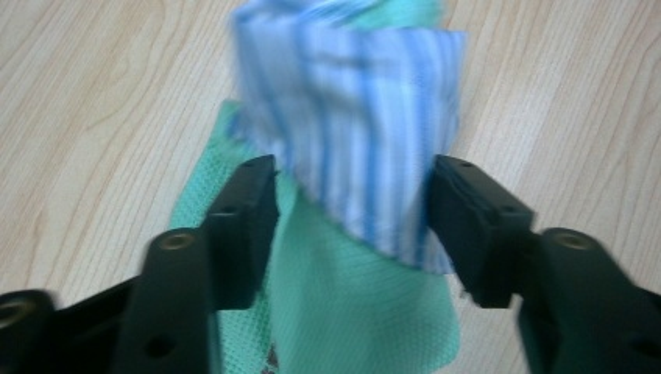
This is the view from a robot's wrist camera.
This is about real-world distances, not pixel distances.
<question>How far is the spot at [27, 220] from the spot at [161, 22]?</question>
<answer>113 mm</answer>
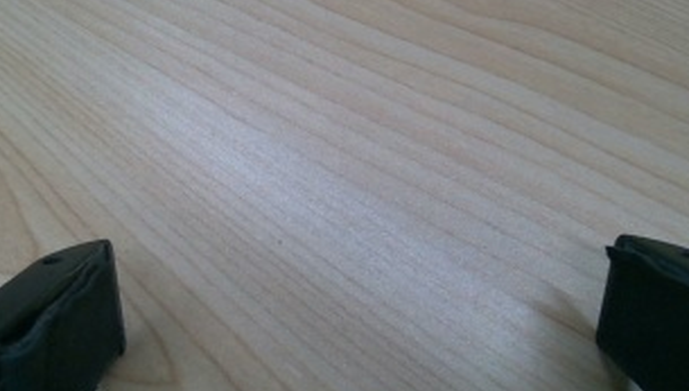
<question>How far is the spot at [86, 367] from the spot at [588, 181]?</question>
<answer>110 mm</answer>
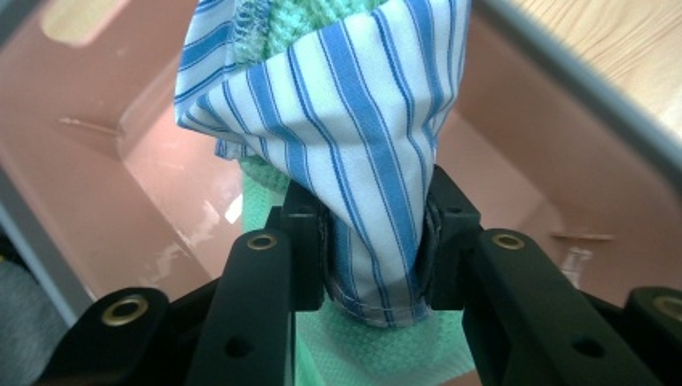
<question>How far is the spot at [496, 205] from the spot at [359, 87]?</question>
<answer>150 mm</answer>
